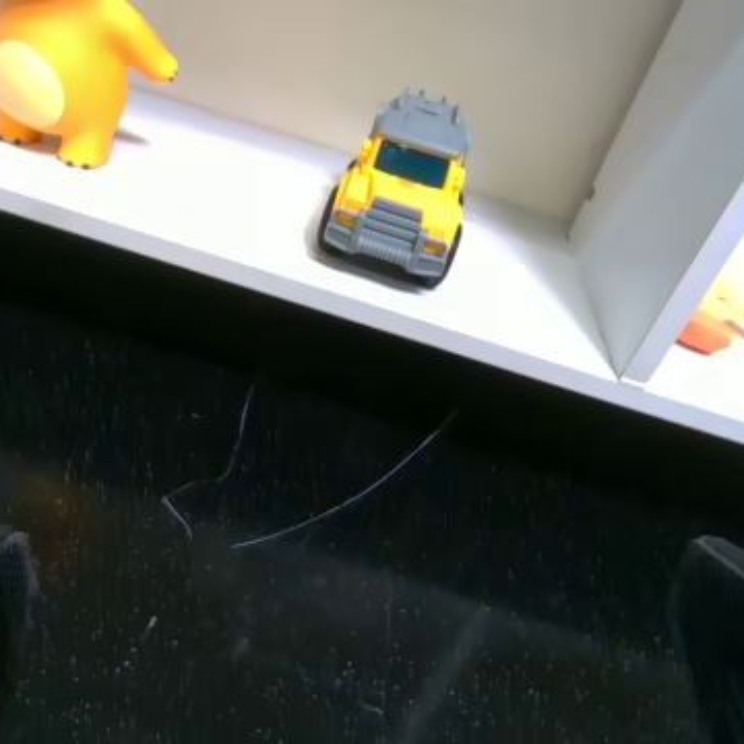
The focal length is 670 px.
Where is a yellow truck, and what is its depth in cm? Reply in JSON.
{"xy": [393, 218], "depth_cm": 29.2}
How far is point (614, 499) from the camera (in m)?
0.38
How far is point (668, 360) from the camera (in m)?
0.33
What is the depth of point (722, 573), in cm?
8.5
